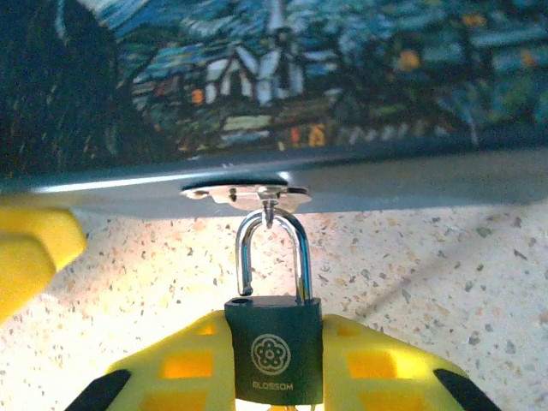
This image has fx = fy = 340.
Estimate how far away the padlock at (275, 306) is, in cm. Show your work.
True size ≈ 2.4 cm
Edge pixels: (224, 308), (320, 306)
Apparent size = √((320 − 224)² + (308 − 306)²) = 96 px
Depth = focal length × true size ÷ apparent size = 340 × 2.4 ÷ 96 = 8.5 cm
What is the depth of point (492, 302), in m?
0.105
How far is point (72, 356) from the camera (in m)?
0.155
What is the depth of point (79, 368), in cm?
15.3
